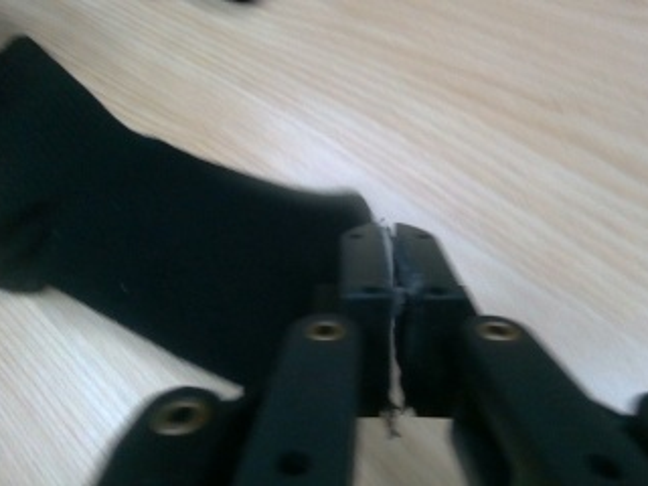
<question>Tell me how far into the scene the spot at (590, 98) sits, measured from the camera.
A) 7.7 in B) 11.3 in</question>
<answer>A) 7.7 in</answer>
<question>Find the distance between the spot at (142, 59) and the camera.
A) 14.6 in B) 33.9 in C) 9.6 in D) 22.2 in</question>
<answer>C) 9.6 in</answer>
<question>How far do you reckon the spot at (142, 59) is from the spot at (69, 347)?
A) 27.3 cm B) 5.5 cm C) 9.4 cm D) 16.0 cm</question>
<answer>D) 16.0 cm</answer>
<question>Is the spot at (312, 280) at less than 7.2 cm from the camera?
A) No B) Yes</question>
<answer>A) No</answer>
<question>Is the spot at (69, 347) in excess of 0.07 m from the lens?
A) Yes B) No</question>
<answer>A) Yes</answer>
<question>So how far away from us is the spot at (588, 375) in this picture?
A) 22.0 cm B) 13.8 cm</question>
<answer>B) 13.8 cm</answer>
